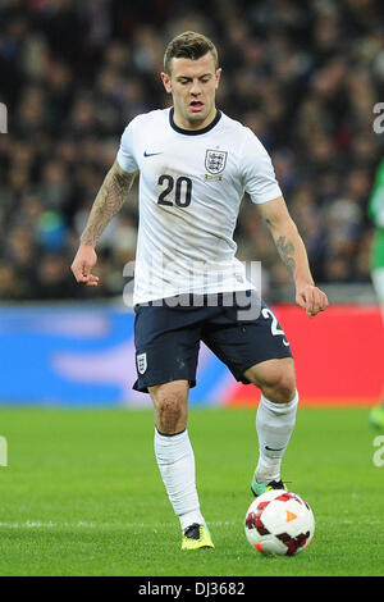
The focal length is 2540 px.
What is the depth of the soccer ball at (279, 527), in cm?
1144.5
